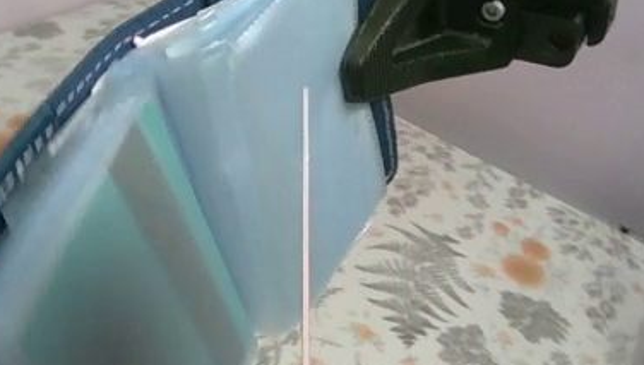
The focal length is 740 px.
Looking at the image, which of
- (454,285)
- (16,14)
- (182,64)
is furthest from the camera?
(16,14)

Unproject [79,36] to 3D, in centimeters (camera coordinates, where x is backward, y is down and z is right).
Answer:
(-82.8, -16.6, -27.7)

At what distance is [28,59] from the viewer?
762 mm

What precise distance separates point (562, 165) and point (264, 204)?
754mm

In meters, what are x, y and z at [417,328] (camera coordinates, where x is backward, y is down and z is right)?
(-0.597, 0.115, 0.075)

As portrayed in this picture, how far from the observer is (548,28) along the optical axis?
0.241 m

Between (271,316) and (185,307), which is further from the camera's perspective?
(271,316)

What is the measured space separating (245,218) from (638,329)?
0.587m

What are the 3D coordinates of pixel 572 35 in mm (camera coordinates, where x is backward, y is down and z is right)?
(-239, -47, 80)

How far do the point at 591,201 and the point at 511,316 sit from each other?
11.70 inches

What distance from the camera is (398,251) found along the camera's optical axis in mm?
667

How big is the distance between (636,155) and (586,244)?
5.63 inches

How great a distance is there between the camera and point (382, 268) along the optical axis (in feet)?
2.114

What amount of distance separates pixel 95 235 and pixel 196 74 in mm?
38

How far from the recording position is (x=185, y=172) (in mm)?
162

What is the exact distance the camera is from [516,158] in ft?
2.940

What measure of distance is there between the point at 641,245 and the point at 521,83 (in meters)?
0.220

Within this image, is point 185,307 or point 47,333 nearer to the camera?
point 47,333

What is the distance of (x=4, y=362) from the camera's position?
12.1cm

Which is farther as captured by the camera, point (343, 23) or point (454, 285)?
point (454, 285)

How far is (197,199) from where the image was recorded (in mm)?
168

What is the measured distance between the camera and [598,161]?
2.787ft

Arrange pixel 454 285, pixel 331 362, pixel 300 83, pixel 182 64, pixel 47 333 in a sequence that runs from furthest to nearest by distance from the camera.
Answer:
pixel 454 285
pixel 331 362
pixel 300 83
pixel 182 64
pixel 47 333
